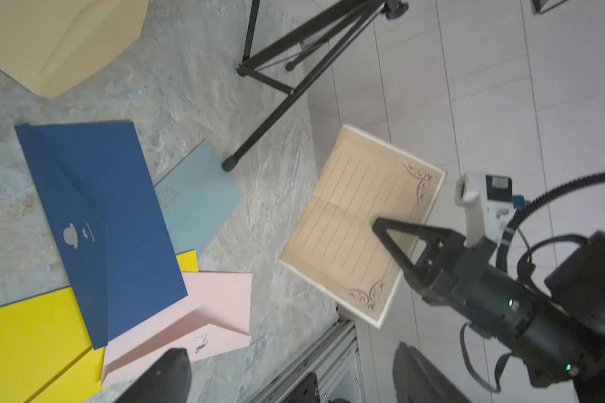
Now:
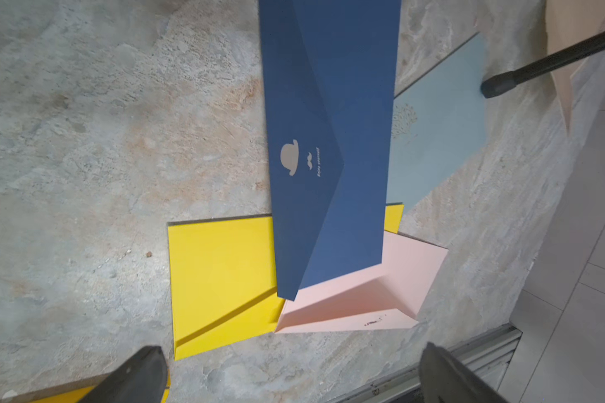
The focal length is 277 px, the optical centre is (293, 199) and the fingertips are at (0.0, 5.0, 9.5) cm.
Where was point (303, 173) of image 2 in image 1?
[83, 243]
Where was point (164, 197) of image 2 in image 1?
out of view
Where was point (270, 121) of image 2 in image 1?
[50, 217]
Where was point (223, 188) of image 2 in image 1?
[17, 276]
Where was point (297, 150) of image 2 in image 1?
[74, 229]
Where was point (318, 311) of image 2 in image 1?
[140, 351]
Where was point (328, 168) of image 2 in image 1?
[99, 233]
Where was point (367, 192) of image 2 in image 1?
[155, 247]
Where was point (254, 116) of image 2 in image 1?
[36, 218]
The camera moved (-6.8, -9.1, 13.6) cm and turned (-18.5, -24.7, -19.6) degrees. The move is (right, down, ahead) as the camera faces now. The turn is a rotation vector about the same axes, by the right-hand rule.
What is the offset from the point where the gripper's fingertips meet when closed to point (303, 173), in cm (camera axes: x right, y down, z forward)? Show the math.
Same point in image 1: (83, 243)
Lens distortion: small
Corrected for the turn = (83, 243) rotated by (18.5, 24.7, 19.6) degrees = (239, 110)
Shift in x = 239 − 303 = -64 px
Pixels from centre = 239 − 293 = -54 px
Depth = (focal length × move right − pixels from centre × move ahead) / shift = (277 × (-6.8) − (-54) × 13.6) / (-64) = (-1883.6 − (-734.4)) / (-64) = -1149.2 / (-64) = 18.0 cm
Right of the camera = (x − centre x) × depth / focal length = (303 − 293) × 18.0 / 277 = 0.6 cm
Down from the camera = (y − centre y) × depth / focal length = (173 − 199) × 18.0 / 277 = -1.7 cm
Offset = (right, down, depth) − fingertips = (0.6, -1.7, 18.0) − (0.0, 5.0, 9.5) = (0.6, -6.7, 8.5) cm
Would the fingertips close on that exact spot? no
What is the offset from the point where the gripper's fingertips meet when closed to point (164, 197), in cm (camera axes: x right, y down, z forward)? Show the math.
Same point in image 1: out of view, so can't triangulate
Estimated depth ≈ 17.6 cm
Right of the camera = (x − centre x) × depth / focal length = (164 − 293) × 17.6 / 277 = -8.2 cm
Down from the camera = (y − centre y) × depth / focal length = (197 − 199) × 17.6 / 277 = -0.1 cm
Offset = (right, down, depth) − fingertips = (-8.2, -0.1, 17.6) − (0.0, 5.0, 9.5) = (-8.2, -5.1, 8.1) cm
Would the fingertips close on that exact spot? no
